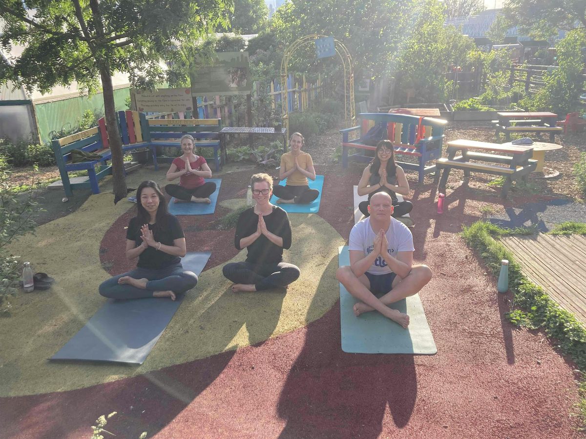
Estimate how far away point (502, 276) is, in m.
4.97
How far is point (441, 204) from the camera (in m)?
7.53
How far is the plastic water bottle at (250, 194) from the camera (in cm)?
773.0
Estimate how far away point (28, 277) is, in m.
5.36
